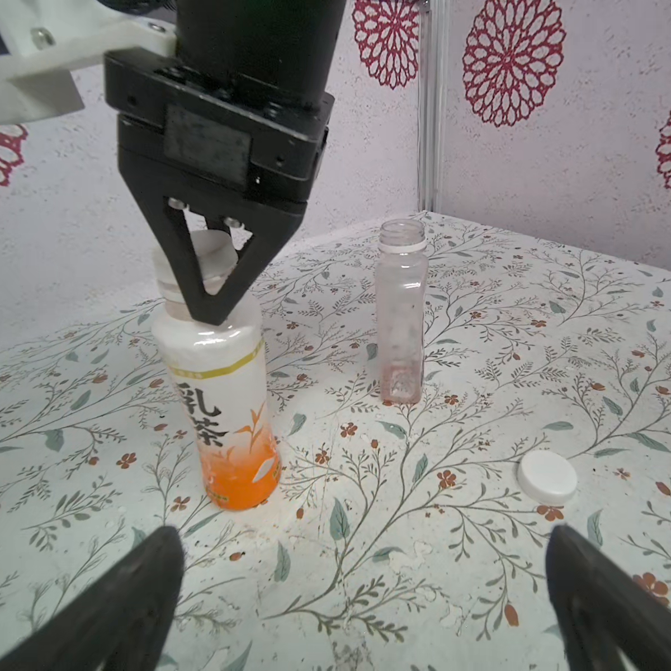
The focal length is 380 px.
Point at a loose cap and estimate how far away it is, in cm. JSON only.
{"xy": [548, 476], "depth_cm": 28.0}
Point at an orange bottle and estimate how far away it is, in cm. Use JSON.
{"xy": [221, 400], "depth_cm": 23.4}
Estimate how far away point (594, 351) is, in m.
0.415
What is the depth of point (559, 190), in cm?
68.6
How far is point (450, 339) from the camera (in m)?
0.453
